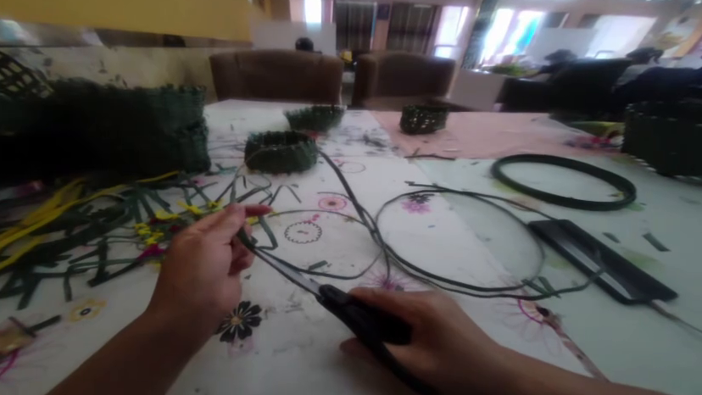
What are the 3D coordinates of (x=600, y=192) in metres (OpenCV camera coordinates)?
(0.537, -0.018, 0.594)

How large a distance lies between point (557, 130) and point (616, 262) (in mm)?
826

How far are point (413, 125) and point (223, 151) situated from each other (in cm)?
59.3

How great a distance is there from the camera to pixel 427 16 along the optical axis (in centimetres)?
468.5

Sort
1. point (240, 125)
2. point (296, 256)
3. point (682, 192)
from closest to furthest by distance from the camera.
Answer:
point (296, 256)
point (682, 192)
point (240, 125)

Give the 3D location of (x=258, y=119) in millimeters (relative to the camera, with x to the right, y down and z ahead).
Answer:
(-330, -367, 895)

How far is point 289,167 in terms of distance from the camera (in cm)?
57.1

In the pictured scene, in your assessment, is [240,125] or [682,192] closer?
[682,192]

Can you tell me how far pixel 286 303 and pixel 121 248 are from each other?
260 mm

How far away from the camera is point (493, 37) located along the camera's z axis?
5386mm

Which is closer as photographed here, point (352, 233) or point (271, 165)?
point (352, 233)

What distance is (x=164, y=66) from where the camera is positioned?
1098 mm

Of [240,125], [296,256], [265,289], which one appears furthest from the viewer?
[240,125]

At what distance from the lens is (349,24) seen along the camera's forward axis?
168.31 inches

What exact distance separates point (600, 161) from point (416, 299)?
0.86 meters

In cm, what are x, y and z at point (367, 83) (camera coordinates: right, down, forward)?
(9.8, -93.4, 154.8)

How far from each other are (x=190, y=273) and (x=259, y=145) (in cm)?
40.3

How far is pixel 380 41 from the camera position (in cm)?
434.5

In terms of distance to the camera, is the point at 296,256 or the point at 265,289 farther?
the point at 296,256

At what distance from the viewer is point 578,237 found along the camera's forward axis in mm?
448

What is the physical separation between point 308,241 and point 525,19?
7.68m

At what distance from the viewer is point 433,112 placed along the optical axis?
84.3 centimetres

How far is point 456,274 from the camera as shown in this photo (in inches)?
14.02
